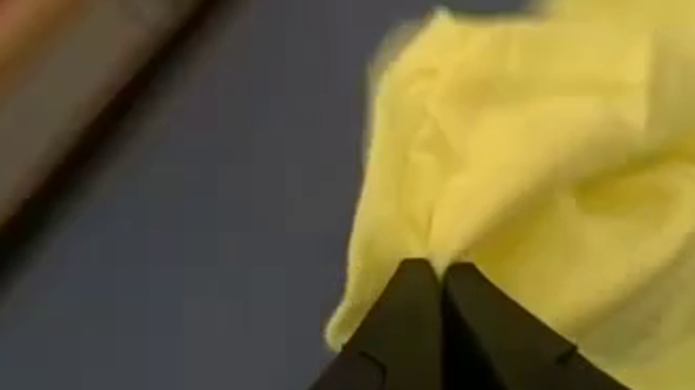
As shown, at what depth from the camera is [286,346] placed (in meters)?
0.380

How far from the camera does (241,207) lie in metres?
0.420

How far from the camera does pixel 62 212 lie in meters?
0.432

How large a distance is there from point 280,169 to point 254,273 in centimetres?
6.8

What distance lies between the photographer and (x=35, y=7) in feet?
1.558

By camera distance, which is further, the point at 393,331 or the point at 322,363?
the point at 322,363

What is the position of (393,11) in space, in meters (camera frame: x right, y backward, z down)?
(0.032, -0.473, -0.127)

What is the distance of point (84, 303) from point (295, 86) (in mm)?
183

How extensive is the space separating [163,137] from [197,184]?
0.142ft

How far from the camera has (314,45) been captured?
46.8 centimetres

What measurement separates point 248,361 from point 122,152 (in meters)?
0.161

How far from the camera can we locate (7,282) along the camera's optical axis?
41.5cm

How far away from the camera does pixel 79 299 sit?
40.5 centimetres

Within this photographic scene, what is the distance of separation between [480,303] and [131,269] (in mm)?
352

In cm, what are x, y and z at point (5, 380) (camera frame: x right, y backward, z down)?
(-18.6, -38.9, 10.1)

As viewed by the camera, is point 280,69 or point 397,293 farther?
point 280,69

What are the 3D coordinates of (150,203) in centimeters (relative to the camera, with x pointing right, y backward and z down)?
(-11.9, -42.8, 0.5)

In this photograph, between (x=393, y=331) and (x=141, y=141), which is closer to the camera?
(x=393, y=331)

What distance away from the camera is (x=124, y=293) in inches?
15.91

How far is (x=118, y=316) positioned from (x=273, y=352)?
0.092 meters

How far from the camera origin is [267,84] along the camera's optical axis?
1.501 ft
